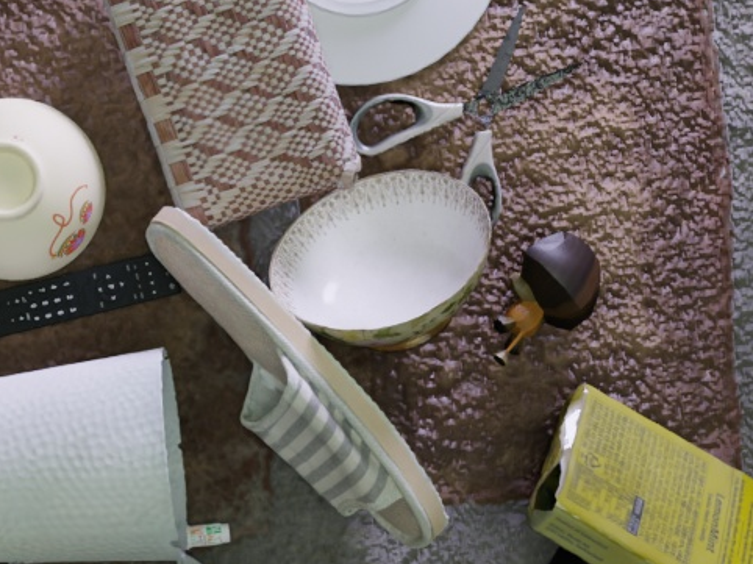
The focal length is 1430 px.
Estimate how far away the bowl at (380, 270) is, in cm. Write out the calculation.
Edges: (271, 257), (487, 256)
Physical size across the line of sight ≈ 13.8 cm
Size in the image = sqrt((487 - 271)^2 + (257 - 256)^2) = 216 px
Distance from the camera = focal length * physical size / size in the image = 1430 * 13.8 / 216 = 91.4 cm
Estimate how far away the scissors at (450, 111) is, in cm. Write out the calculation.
Edges: (577, 65), (492, 225)
Physical size across the line of sight ≈ 12.1 cm
Size in the image = sqrt((577 - 492)^2 + (225 - 65)^2) = 181 px
Distance from the camera = focal length * physical size / size in the image = 1430 * 12.1 / 181 = 95.6 cm
